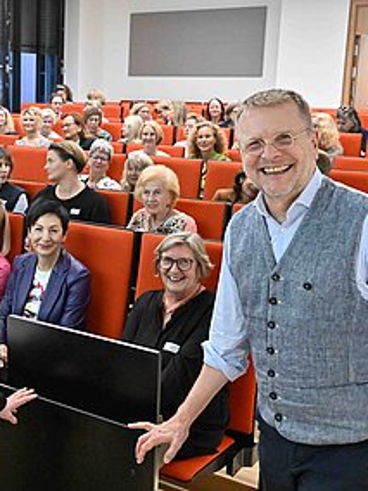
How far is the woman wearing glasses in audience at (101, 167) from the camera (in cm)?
491.8
